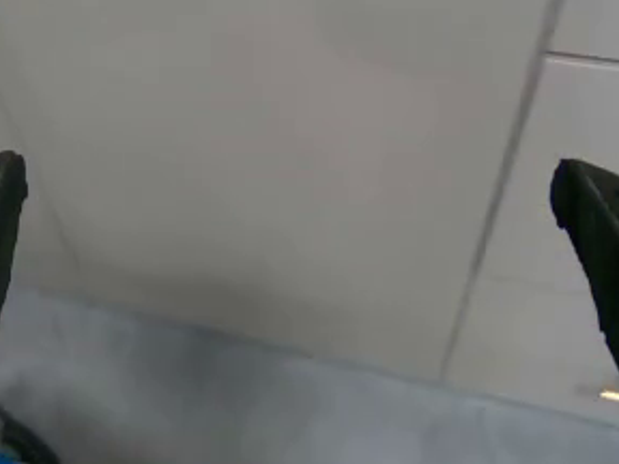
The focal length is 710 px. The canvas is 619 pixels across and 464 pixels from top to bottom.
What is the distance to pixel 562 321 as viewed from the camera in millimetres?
616

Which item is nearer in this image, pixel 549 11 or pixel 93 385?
pixel 549 11

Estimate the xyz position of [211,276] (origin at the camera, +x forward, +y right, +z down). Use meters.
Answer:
(0.706, -0.099, 0.044)

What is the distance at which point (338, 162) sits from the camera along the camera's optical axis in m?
0.51

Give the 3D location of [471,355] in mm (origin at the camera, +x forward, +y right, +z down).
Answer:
(707, 155, 119)

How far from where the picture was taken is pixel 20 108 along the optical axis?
0.54 meters

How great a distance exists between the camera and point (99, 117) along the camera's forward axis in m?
0.53

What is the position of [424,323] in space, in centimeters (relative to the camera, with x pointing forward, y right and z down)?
(67.8, 10.6, 8.4)

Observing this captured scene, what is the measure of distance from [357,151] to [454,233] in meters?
0.11

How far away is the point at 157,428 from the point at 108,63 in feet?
1.55

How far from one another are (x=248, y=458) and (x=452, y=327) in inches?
11.03

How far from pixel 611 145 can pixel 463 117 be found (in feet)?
0.29

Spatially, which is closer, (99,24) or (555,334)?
(99,24)

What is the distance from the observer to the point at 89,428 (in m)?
0.80

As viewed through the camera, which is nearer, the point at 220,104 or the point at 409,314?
the point at 220,104

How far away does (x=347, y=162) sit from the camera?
50.5cm

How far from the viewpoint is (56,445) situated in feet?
2.61

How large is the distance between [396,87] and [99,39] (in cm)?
19.9

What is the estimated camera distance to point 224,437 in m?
0.80

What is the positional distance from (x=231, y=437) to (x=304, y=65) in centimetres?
49.8

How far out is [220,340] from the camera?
84.6 cm
